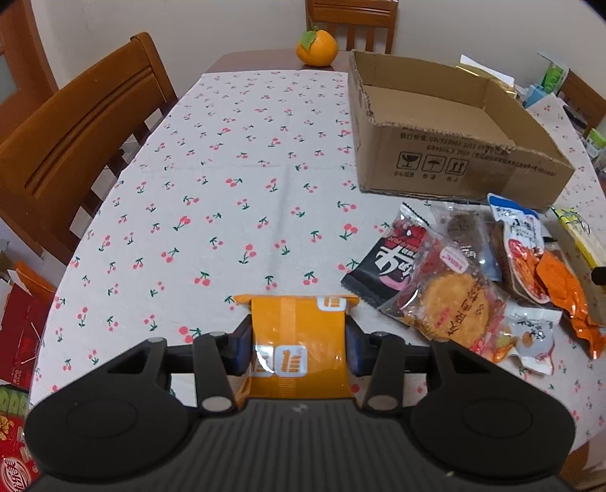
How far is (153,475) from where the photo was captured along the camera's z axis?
34 mm

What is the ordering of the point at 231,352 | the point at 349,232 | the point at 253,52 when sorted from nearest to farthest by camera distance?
the point at 231,352 → the point at 349,232 → the point at 253,52

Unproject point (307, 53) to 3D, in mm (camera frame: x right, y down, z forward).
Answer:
(14, -368, 420)

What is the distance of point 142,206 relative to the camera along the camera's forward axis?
0.251 m

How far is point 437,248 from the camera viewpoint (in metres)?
0.176

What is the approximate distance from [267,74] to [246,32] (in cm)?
86.5

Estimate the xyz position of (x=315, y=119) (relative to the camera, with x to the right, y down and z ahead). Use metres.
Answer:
(0.020, -0.172, 0.329)

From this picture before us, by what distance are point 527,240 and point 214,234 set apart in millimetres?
277

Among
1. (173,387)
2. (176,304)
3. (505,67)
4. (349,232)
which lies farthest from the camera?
(505,67)

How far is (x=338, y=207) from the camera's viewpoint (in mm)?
245

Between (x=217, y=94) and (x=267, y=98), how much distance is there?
9.1 centimetres

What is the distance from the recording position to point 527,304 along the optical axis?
16.7 cm

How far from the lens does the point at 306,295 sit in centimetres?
19.9

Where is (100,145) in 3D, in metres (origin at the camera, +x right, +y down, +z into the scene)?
(-0.295, -0.162, 0.317)

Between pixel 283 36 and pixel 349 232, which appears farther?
pixel 283 36

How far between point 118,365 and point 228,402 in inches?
1.68

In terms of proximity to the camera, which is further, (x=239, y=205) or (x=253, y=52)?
(x=253, y=52)

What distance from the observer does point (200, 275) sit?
20.8cm

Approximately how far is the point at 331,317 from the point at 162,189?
8.87 inches

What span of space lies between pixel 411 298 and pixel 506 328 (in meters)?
0.084

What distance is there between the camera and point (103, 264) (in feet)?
0.699

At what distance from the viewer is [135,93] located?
356mm

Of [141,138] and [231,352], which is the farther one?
[141,138]
